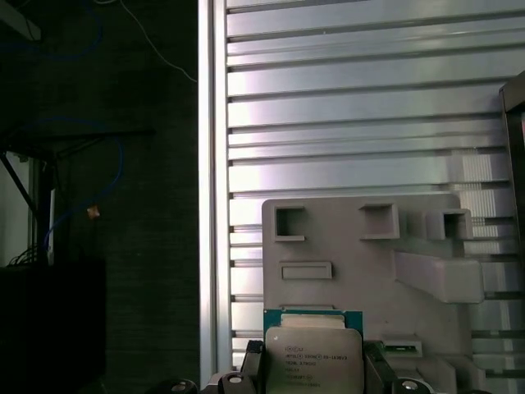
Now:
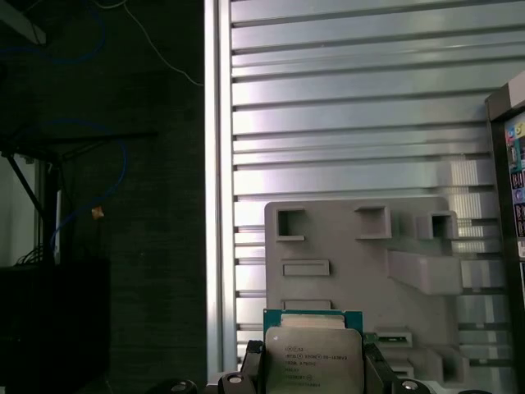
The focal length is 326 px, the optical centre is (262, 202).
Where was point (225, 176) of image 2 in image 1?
[219, 171]
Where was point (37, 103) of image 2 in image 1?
[31, 100]
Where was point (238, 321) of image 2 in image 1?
[233, 327]
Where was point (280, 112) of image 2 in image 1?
[278, 104]
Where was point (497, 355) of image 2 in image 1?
[514, 366]
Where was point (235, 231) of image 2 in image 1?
[230, 231]
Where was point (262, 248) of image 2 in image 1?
[260, 249]
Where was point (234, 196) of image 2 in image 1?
[229, 193]
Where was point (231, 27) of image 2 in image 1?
[226, 13]
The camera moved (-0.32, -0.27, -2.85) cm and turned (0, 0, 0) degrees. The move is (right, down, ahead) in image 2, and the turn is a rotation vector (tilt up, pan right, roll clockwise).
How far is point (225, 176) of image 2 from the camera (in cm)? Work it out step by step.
Same point in image 1: (219, 171)
Lens distortion: small
With the camera's turn undone = (219, 171) rotated by (0, 0, 0) degrees = (219, 171)
Disparity in x = 219 − 225 = -6 px, too small to triangulate
Depth by eye ≈ 41.5 cm
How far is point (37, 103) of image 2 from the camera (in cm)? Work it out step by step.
Same point in image 1: (31, 100)
Lens distortion: small
With the camera's turn undone = (31, 100) rotated by (0, 0, 0) degrees = (31, 100)
Disparity in x = 31 − 37 = -6 px, too small to triangulate
Depth by eye ≈ 147.1 cm
